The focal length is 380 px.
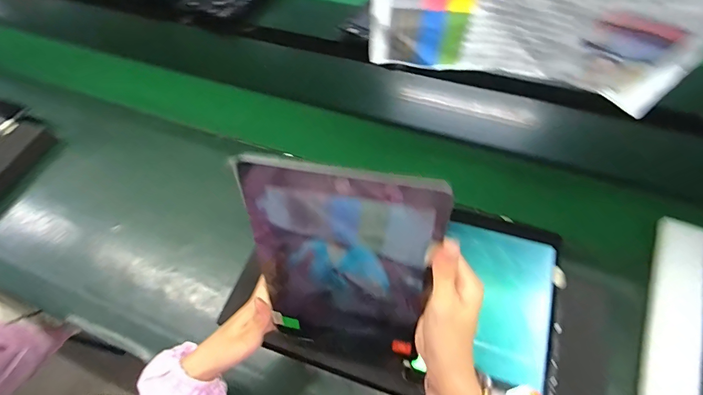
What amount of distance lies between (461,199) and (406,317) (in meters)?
0.361

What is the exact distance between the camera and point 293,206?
320mm

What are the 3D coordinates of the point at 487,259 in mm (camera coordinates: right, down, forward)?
(205, 94, 574)

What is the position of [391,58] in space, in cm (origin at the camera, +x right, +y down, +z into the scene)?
(4.4, -15.4, 42.2)

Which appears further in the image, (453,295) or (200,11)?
(200,11)

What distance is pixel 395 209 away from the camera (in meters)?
0.293

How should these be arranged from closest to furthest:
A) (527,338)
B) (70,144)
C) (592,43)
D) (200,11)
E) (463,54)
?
1. (592,43)
2. (463,54)
3. (527,338)
4. (70,144)
5. (200,11)

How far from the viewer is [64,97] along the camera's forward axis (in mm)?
774

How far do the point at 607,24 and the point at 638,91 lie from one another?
0.277 feet

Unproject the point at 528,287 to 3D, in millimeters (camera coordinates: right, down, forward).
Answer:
(244, 124, 526)

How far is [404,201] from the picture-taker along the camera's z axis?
0.285 metres

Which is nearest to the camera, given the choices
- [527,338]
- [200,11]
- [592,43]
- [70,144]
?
[592,43]

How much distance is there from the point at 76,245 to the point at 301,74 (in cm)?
53.5

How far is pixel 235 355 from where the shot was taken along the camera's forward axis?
1.248 ft

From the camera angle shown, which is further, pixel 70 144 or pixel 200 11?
pixel 200 11

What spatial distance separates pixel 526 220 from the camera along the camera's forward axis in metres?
0.651

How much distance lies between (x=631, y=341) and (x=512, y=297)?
156mm

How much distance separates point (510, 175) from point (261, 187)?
56.9cm

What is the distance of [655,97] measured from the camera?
37.5cm

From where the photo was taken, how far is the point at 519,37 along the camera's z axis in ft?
1.292

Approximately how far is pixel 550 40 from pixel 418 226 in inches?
9.87

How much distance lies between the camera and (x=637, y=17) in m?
0.329
